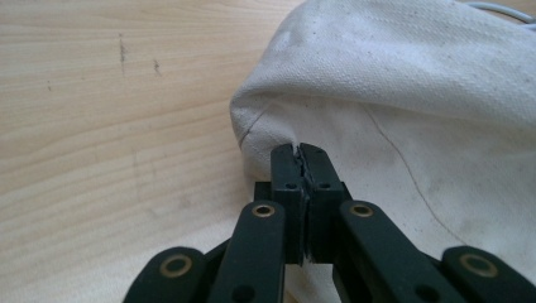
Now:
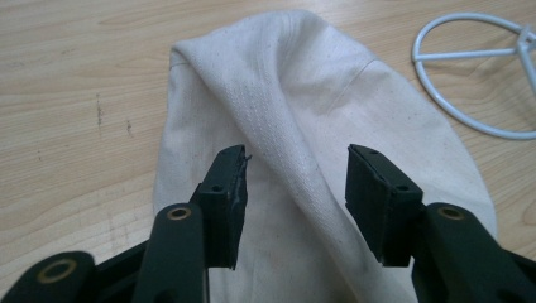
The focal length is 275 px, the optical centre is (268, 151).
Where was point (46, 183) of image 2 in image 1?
[55, 113]
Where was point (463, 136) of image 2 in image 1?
hidden
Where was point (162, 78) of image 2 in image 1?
[192, 27]
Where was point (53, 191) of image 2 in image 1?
[64, 122]
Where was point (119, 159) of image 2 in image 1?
[145, 95]
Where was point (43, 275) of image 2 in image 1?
on the gripper
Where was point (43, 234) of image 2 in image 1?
[49, 166]
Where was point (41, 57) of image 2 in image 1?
out of view
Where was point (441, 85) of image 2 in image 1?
hidden
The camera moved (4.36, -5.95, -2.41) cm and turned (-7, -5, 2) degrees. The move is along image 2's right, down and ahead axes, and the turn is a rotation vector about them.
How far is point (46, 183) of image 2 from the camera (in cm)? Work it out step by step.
Same point in image 1: (55, 113)
Lens distortion: small
Corrected for the turn = (55, 113) rotated by (7, 5, -2) degrees = (85, 88)
Parallax in y = 88 - 183 = -95 px
Pixels from centre = 88 - 151 = -63 px
Depth = (focal length · move down - pixels from centre · move ahead) / parallax = (275 · (-5.95) - (-63) · (-2.41)) / (-95) = (-1636.25 - 151.83) / (-95) = -1788.08 / (-95) = 18.8 cm
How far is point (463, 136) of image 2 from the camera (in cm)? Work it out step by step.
Same point in image 1: hidden, so can't triangulate
Depth ≈ 21.5 cm
